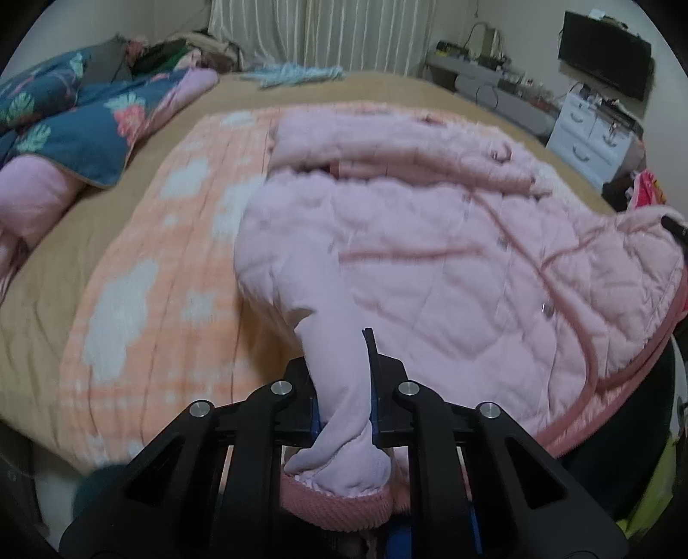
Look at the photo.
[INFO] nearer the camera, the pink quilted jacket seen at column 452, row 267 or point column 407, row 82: The pink quilted jacket seen at column 452, row 267.
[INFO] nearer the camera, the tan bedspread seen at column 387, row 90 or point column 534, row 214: Point column 534, row 214.
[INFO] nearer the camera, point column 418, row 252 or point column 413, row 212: Point column 418, row 252.
